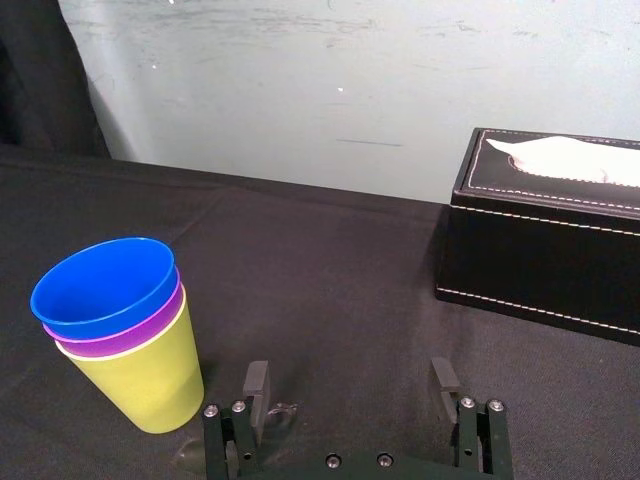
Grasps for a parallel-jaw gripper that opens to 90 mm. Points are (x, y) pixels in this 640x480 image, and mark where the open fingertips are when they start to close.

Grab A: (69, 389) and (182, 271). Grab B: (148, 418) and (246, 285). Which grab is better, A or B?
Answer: A

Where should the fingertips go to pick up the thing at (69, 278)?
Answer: [[35, 363], [203, 283]]

